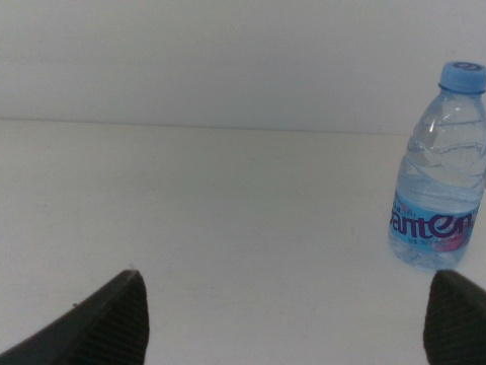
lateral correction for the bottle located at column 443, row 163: 12.9 cm right.
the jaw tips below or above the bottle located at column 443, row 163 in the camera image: Below.
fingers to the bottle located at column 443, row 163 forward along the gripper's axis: 23.0 cm.
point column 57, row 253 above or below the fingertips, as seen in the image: Above.
